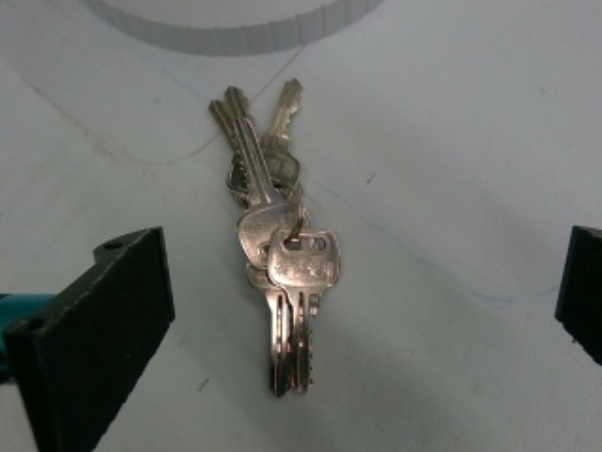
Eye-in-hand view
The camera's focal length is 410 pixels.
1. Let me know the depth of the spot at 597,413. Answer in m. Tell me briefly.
The distance between the lens and the spot at 597,413 is 0.122 m.
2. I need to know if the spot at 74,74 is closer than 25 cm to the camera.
yep
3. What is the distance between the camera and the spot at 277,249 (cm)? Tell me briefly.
Relative to the camera, the spot at 277,249 sits at a depth of 13.4 cm.
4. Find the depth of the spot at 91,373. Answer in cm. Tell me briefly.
From the lens, the spot at 91,373 is about 6.7 cm away.
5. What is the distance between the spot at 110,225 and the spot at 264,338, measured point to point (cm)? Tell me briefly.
distance from the spot at 110,225 to the spot at 264,338 is roughly 6.9 cm
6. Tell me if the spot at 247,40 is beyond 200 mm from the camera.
nope
